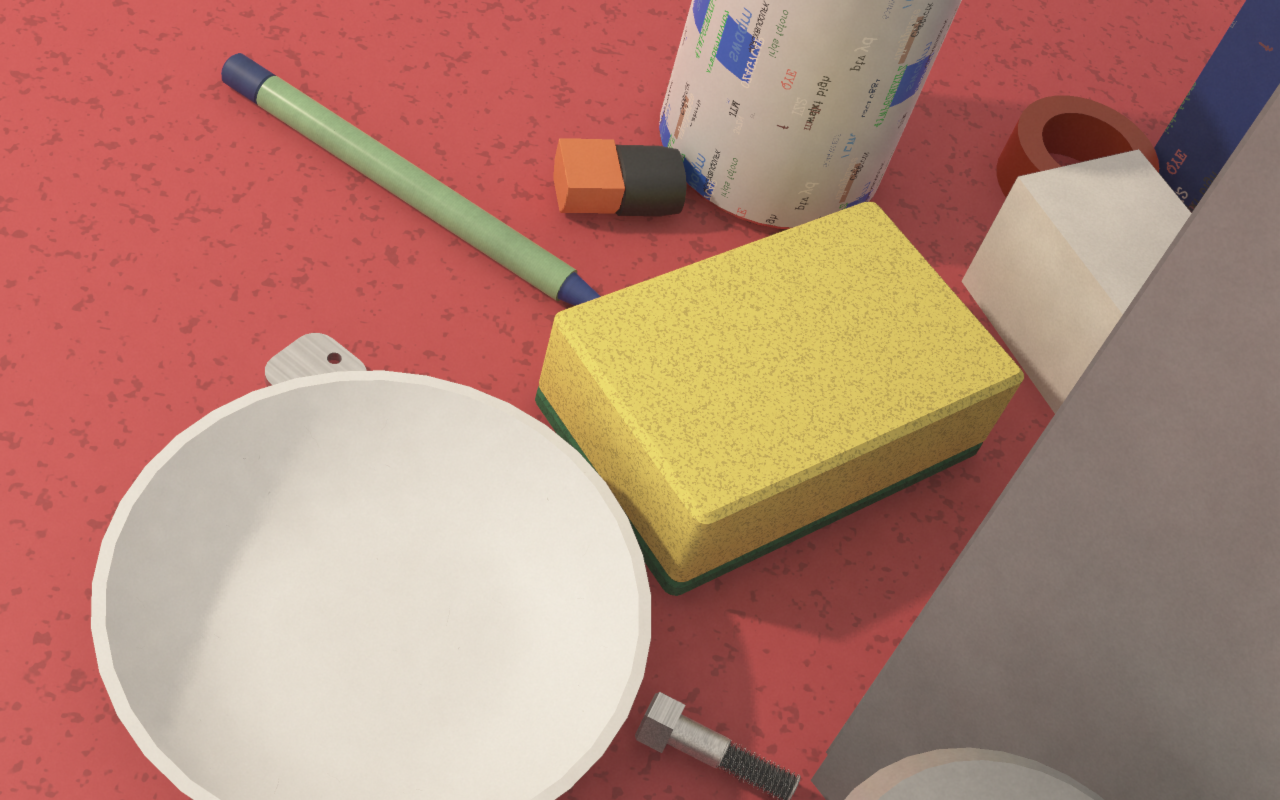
<question>Distance of the plug at pixel (618, 178) from the lens? Give it in cm. Tell me briefly.</question>
<answer>47.5 centimeters from the camera.</answer>
<question>Does the pen at pixel (407, 181) or pixel (999, 90) sit farther from the camera? Tell me briefly.</question>
<answer>Looks like pixel (999, 90).</answer>
<question>depth from camera for the sponge at pixel (772, 390)
Give it in cm. Tell me briefly.</question>
<answer>The camera is 40.9 centimeters from the sponge at pixel (772, 390).</answer>
<question>Order pixel (335, 679) and pixel (291, 31) by distance to the camera: which is closest? Tell me briefly.</question>
<answer>Pixel (335, 679) is closer to the camera.</answer>
<question>Estimate the camera's range to the bolt at pixel (710, 747). Give it in cm. Tell me briefly.</question>
<answer>37.7 centimeters.</answer>
<question>Distance of pixel (1177, 745) from the lens? Give it in cm. Tell me briefly.</question>
<answer>27.9 centimeters, roughly.</answer>
